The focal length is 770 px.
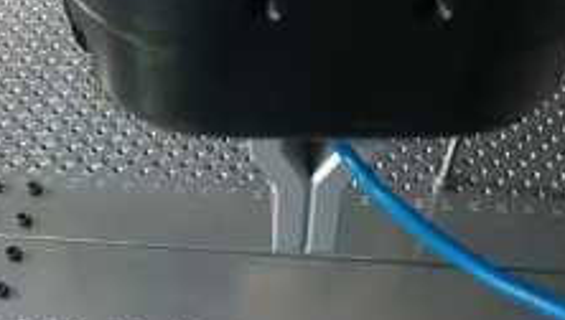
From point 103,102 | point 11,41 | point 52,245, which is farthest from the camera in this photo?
point 11,41

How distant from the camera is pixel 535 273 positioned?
1.773 feet

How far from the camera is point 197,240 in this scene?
0.544 meters

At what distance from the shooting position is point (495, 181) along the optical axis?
0.598m

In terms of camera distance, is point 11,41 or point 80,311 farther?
point 11,41

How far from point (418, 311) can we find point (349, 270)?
0.054m

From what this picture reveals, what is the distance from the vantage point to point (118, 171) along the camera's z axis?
0.587 meters

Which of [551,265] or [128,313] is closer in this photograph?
[128,313]

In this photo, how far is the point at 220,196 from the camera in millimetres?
573

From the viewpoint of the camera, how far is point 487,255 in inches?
21.65

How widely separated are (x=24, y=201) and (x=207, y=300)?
0.161 metres

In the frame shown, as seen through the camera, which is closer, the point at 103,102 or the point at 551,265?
the point at 551,265

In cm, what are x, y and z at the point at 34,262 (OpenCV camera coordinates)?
(-17.1, 7.1, 52.4)

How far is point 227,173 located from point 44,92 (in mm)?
178

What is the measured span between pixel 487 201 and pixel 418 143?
7.4 centimetres

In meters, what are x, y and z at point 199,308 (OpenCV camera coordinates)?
(-0.055, 0.099, 0.506)

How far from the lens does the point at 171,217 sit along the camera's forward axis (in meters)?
0.558

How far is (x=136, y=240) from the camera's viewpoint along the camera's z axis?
541 millimetres

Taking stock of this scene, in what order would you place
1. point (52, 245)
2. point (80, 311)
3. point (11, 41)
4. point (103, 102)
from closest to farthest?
point (80, 311)
point (52, 245)
point (103, 102)
point (11, 41)

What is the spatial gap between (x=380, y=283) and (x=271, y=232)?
85 mm

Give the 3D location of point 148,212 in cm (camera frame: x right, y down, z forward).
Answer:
(-9.8, 3.8, 56.0)

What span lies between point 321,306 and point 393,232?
0.084 metres

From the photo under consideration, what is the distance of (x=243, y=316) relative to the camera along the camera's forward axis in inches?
19.83
